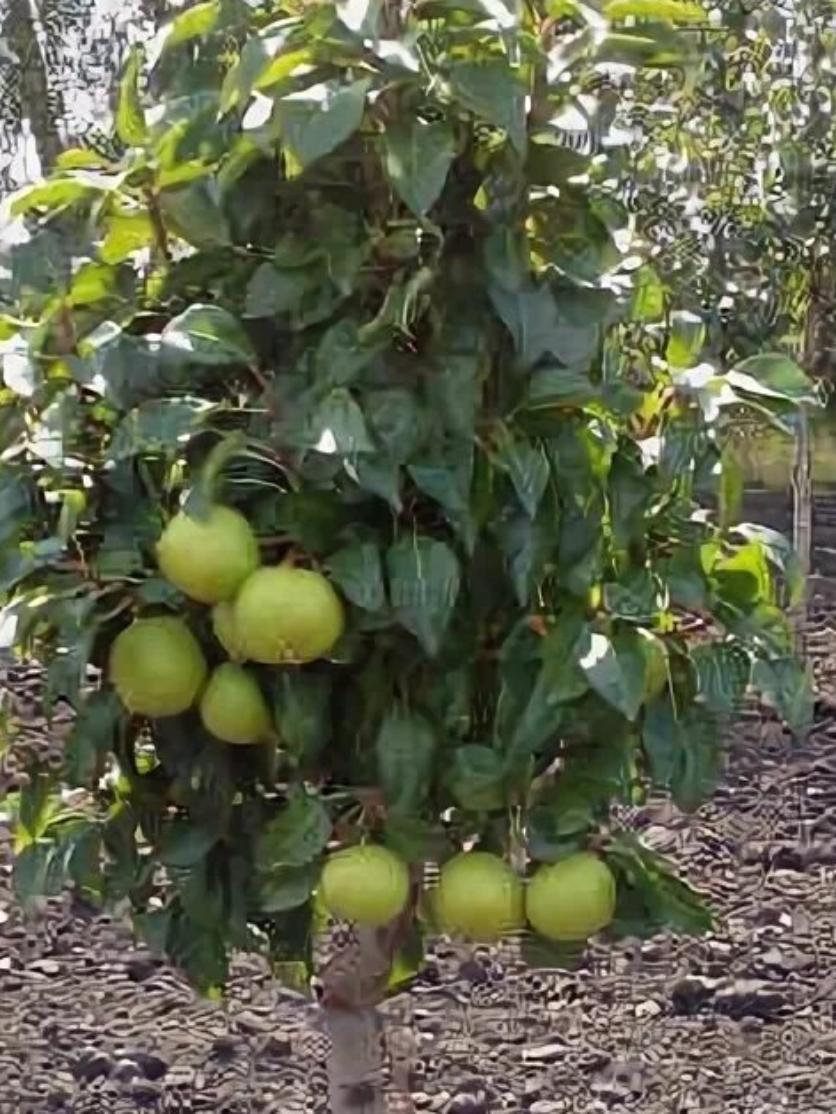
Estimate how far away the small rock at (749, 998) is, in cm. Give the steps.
Edge pixels: (713, 996), (786, 1003)
Actual size: about 14.2 cm
Size in the image = sqrt((786 - 713)^2 + (1003 - 996)^2) = 73 px
Focal length: about 2080 px
Distance from the camera = focal length * actual size / size in the image = 2080 * 14.2 / 73 = 404.6 cm
